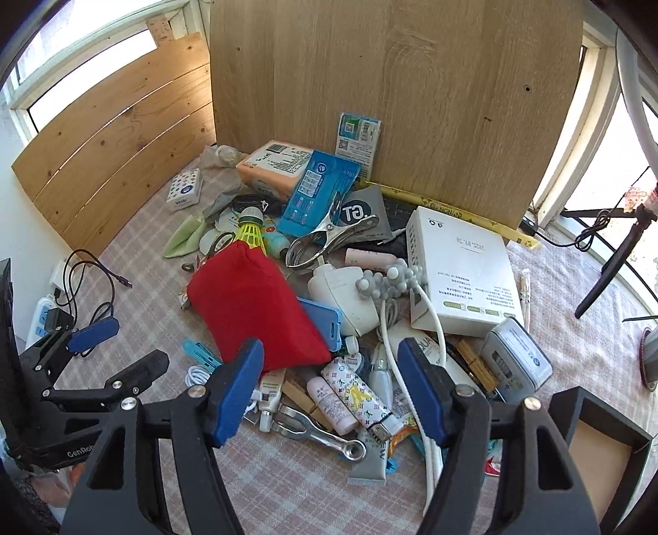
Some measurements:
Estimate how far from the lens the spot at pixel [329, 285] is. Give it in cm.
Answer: 20.8 cm
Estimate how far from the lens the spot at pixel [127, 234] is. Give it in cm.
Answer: 33.2 cm
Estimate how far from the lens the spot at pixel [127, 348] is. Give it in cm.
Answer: 23.0 cm
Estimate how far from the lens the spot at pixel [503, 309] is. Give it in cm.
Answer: 19.3 cm
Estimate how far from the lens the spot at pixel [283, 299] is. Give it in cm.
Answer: 18.7 cm
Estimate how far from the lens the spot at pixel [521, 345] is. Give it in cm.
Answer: 14.8 cm
